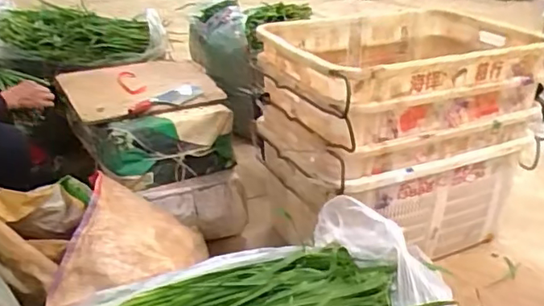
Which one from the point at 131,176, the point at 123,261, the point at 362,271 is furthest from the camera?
the point at 131,176

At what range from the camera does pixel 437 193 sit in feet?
4.81

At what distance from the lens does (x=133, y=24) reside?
2.31 meters

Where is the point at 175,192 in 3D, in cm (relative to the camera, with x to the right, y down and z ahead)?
(-27.8, 11.3, 162.0)

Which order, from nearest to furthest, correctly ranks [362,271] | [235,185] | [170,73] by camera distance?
1. [362,271]
2. [235,185]
3. [170,73]

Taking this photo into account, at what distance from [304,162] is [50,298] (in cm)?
63.2

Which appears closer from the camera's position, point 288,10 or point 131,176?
point 131,176

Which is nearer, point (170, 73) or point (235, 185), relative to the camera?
point (235, 185)

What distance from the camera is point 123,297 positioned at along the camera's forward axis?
83.2cm

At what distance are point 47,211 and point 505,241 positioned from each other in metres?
1.32

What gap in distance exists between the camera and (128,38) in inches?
89.91

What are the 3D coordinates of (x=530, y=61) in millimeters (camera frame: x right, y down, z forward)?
(641, -226, 1387)

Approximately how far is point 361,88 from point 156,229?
2.037ft

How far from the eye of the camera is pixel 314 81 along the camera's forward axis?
1306 mm

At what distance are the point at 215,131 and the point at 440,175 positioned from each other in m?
0.63

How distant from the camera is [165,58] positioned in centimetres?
223.4

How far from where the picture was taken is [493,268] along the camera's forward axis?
1.61m

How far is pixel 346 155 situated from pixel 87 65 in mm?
1277

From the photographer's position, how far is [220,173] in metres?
1.72

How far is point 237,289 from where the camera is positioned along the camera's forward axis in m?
0.85

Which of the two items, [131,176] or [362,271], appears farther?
[131,176]

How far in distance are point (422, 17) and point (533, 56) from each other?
419 millimetres

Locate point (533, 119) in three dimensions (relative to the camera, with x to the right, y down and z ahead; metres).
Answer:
(0.699, -0.089, 1.500)
